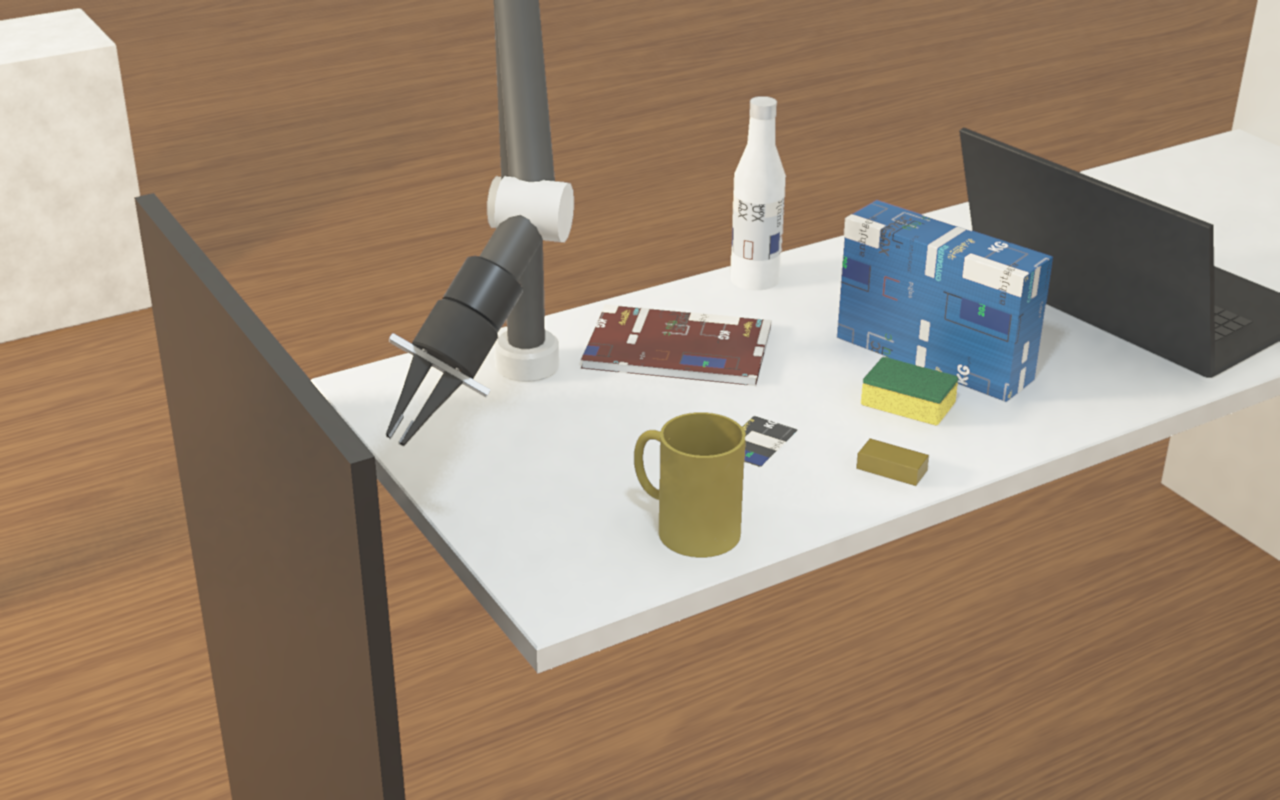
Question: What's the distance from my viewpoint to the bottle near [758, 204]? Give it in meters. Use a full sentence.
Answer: The bottle near [758, 204] appears at a camera distance of 1.99 meters.

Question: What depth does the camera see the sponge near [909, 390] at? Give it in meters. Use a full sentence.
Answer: The distance from the camera to the sponge near [909, 390] is 1.78 meters.

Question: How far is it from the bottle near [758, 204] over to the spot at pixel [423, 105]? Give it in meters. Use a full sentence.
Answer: The bottle near [758, 204] and the spot at pixel [423, 105] sit about 2.46 meters from each other.

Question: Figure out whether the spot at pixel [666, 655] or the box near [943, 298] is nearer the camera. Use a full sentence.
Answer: Comparing the box near [943, 298] and the spot at pixel [666, 655], the smaller distance from the camera belongs to the box near [943, 298].

